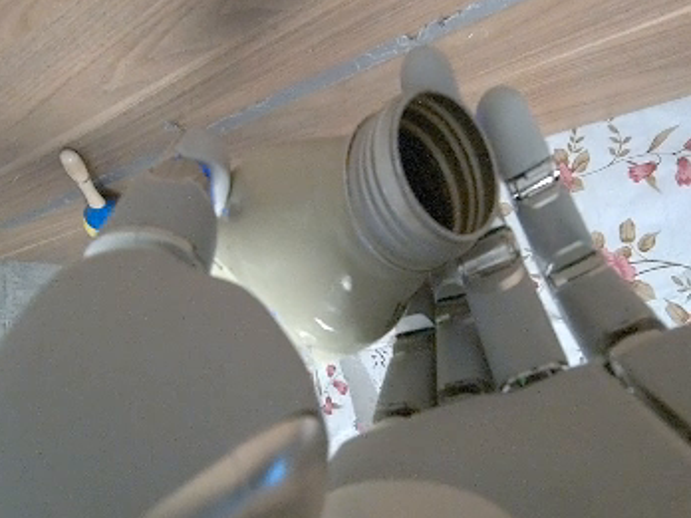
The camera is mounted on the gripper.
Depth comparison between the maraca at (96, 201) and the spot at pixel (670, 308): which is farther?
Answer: the maraca at (96, 201)
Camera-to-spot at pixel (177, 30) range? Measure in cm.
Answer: 30.4 cm
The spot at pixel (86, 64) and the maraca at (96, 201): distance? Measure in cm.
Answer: 23.6 cm
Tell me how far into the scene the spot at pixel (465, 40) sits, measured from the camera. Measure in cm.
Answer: 33.9 cm
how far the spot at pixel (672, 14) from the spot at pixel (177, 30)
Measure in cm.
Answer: 35.6 cm
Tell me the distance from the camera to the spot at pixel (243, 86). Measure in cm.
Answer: 37.2 cm
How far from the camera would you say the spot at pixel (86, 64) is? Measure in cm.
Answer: 32.8 cm
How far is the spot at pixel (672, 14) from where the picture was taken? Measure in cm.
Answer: 32.9 cm
